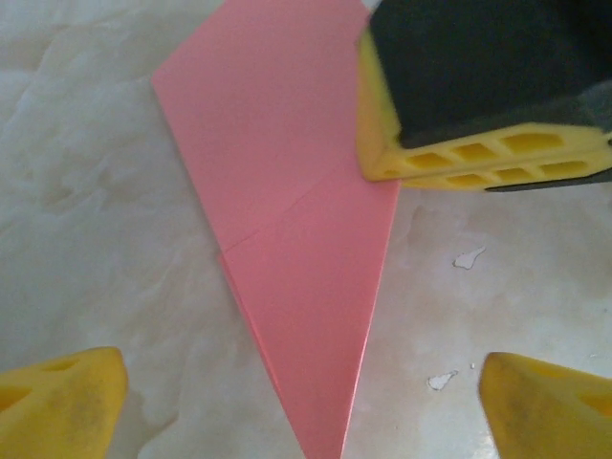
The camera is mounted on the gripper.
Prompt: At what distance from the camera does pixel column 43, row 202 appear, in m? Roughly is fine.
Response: The depth is 0.17 metres.

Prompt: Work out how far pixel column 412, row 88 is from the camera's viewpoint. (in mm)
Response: I'd estimate 79 millimetres.

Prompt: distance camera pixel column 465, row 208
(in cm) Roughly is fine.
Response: I'd estimate 17 centimetres.

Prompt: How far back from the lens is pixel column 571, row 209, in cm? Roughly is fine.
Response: It's 17 centimetres away.

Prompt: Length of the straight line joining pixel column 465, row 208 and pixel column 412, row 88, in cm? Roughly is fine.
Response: The distance is about 11 centimetres.

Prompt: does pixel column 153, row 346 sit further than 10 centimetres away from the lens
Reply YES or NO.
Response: YES.

